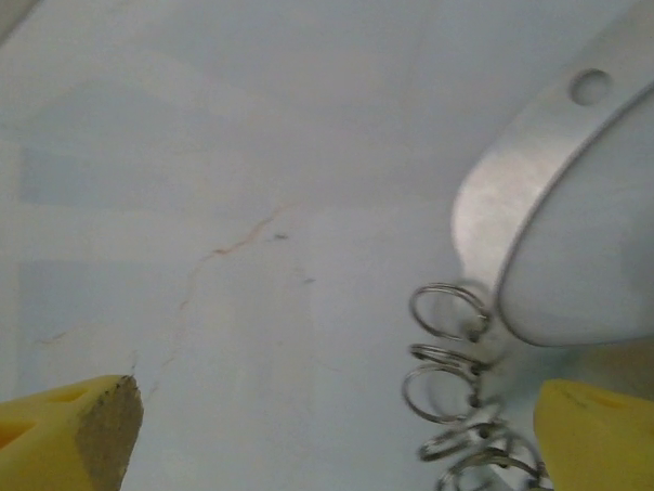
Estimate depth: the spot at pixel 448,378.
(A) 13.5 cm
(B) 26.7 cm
A
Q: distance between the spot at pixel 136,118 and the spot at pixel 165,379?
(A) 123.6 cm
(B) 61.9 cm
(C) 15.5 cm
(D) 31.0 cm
C
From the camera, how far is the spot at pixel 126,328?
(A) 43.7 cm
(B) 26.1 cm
B
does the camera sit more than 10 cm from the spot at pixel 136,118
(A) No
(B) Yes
B
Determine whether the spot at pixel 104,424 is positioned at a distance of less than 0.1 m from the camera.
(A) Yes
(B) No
A
